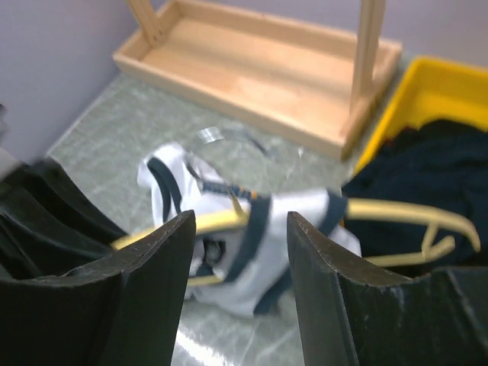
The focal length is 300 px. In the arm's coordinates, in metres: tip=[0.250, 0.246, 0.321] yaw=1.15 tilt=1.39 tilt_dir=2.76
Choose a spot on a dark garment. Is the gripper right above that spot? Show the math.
Dark garment: pixel (441, 171)
Spot straight below the gripper: (280, 278)
Error right in the image ≈ 0.205 m
Error up in the image ≈ 0.147 m
Image right, in the arm's axes = (cos(yaw), sin(yaw)) = (cos(1.15), sin(1.15)) = (0.408, 0.913)
Image up, in the arm's axes = (-sin(yaw), cos(yaw)) = (-0.913, 0.408)
Move = error right × image right + error up × image up = 0.205 × (0.408, 0.913) + 0.147 × (-0.913, 0.408) = (-0.051, 0.247) m
Goal = tip + move = (0.250, 0.246) + (-0.051, 0.247) = (0.199, 0.493) m
Distance to move = √((-0.051)² + 0.247²) = 0.252 m
Lined up (within 0.02 m)? 0.252 ≥ 0.02, so no
